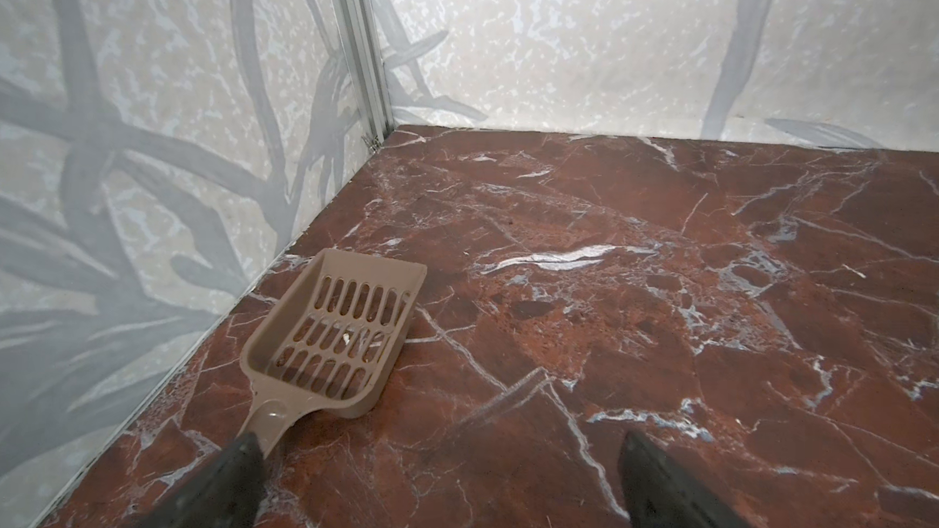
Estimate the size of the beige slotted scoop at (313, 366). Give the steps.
Real span ≈ 11.6 cm
Edges: (284, 432), (363, 254)
Apparent span = sqrt((363 - 284)^2 + (432 - 254)^2) = 195 px
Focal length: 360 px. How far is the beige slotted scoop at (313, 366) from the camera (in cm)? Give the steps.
Distance from the camera = focal length * real span / apparent span = 360 * 11.6 / 195 = 21.4 cm
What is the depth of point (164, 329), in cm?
29.0
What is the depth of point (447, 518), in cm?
16.2
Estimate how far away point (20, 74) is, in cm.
20.1
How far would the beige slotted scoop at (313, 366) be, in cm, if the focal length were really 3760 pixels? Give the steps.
Distance from the camera = focal length * real span / apparent span = 3760 * 11.6 / 195 = 223.7 cm
